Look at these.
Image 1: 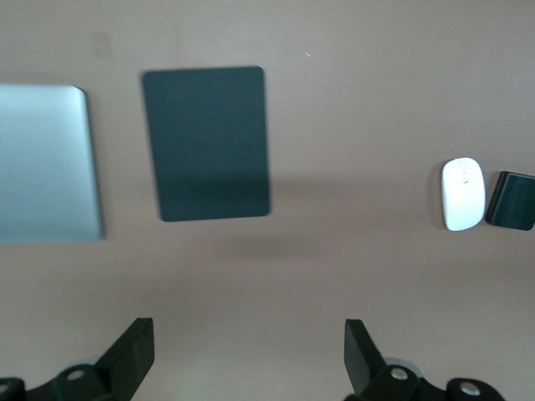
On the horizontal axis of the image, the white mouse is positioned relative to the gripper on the right.
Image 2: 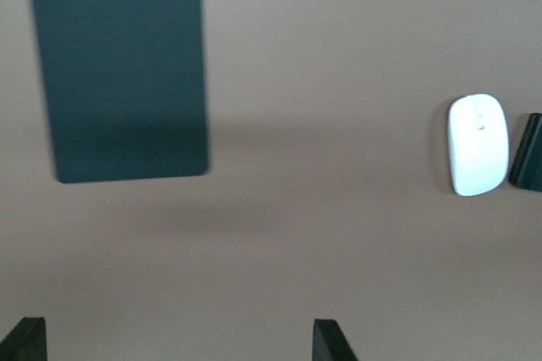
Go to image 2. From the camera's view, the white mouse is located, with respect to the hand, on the right.
